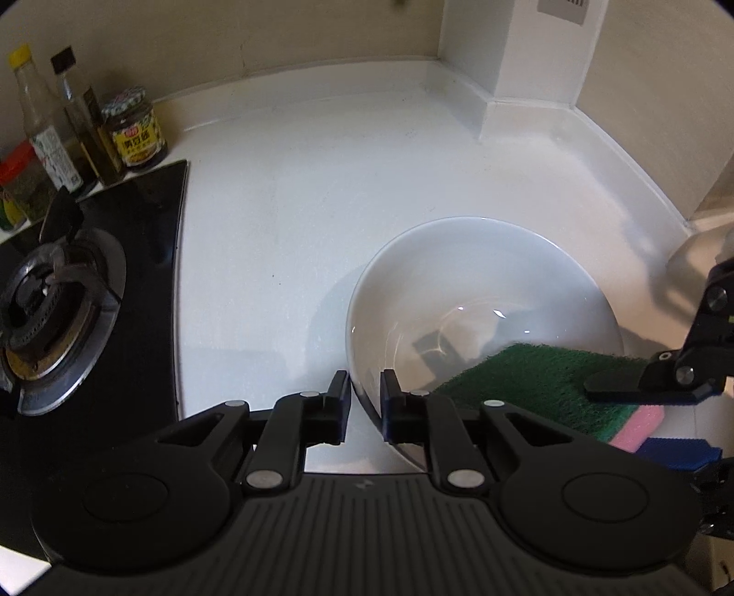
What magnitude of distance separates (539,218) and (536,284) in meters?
0.15

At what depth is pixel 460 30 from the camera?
33.6 cm

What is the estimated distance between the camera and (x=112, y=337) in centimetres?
21.7

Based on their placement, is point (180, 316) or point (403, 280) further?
point (180, 316)

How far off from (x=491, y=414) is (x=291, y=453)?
0.05 meters

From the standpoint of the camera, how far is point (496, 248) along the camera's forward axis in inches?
7.72

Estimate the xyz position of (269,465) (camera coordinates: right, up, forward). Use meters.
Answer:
(-0.021, -0.035, 0.064)

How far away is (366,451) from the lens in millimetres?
193

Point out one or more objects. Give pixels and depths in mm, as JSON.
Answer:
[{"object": "black gas hob", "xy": [92, 275], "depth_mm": 195}, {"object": "white ceramic bowl", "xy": [482, 294], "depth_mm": 212}, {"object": "white tabletop", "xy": [285, 193], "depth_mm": 311}]

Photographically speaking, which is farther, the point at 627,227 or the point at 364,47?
the point at 364,47

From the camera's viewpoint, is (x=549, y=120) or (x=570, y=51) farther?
(x=549, y=120)

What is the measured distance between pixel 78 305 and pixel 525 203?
0.43m

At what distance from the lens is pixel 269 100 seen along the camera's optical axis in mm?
395

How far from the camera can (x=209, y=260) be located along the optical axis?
0.878 feet

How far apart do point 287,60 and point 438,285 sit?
0.37m

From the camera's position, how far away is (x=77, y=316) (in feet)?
0.68

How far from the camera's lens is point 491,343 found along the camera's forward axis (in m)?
0.21

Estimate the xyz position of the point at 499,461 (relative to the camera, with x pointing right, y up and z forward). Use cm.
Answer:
(3.1, -3.9, 7.1)
